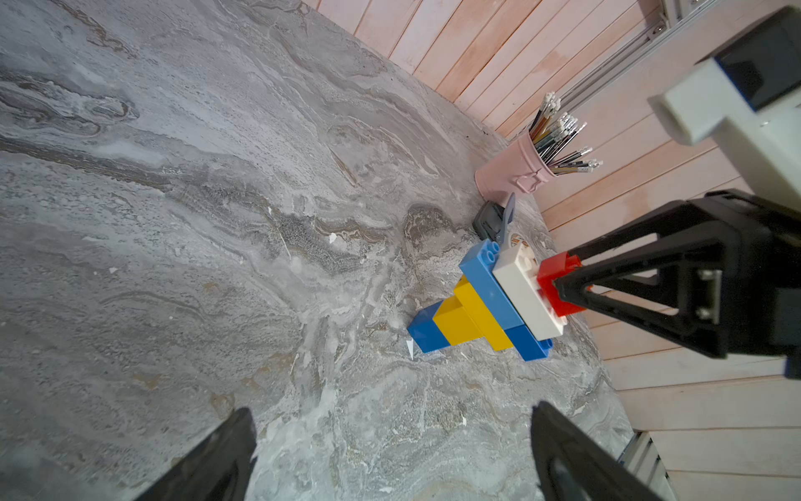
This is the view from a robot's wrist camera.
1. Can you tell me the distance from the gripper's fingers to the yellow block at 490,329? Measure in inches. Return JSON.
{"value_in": 6.2}
